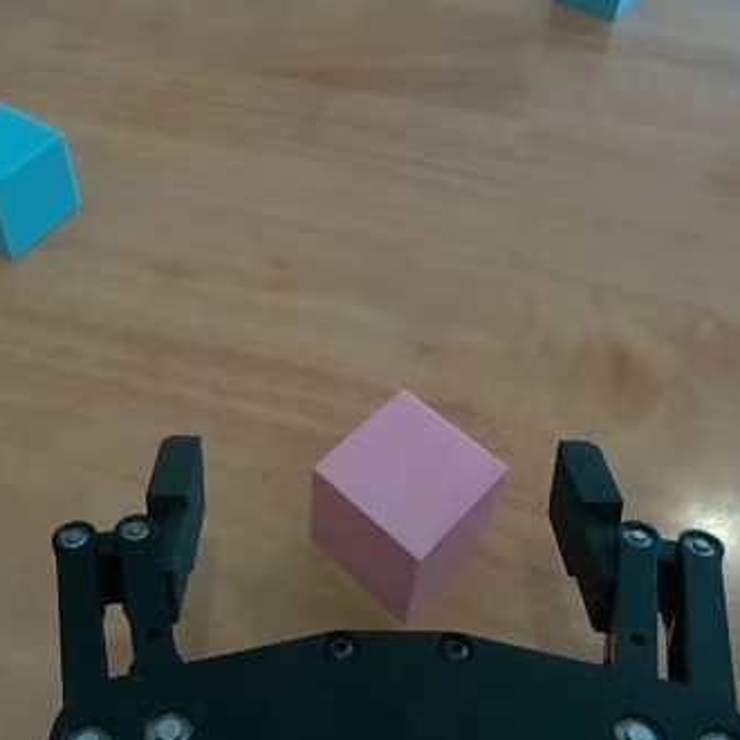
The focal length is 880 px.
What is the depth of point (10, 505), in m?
0.212
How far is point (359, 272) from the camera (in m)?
0.270
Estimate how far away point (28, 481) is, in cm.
21.6
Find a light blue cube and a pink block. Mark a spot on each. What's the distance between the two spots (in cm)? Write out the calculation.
Light blue cube: pixel (3, 171), depth ~ 25.4 cm
Pink block: pixel (407, 489), depth ~ 18.2 cm
Gap across the image ~ 13.1 cm
Depth gap = 25.4 - 18.2 = 7.2 cm
Straight-line distance = sqrt(gap across the image**2 + depth gap**2) = sqrt(13.1**2 + 7.2**2) = 14.9 cm
